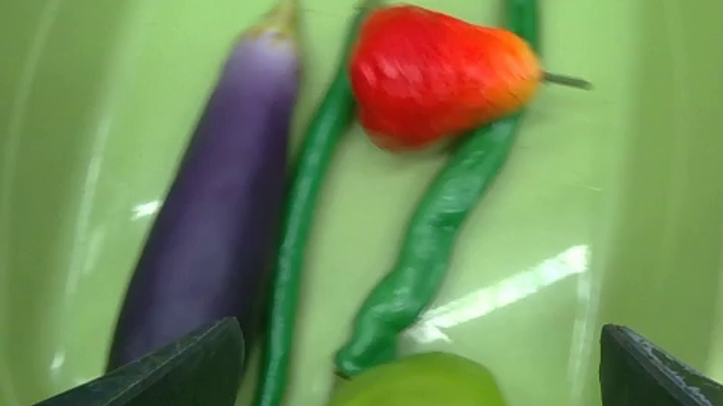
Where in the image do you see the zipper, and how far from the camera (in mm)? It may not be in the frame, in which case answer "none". none
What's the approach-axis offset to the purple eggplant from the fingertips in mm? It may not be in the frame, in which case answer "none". 93 mm
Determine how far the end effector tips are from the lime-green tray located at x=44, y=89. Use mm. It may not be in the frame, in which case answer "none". 205 mm
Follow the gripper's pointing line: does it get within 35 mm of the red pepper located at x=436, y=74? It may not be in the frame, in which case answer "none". Yep
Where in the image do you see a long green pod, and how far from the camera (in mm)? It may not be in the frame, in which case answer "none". x=444, y=203, 275 mm
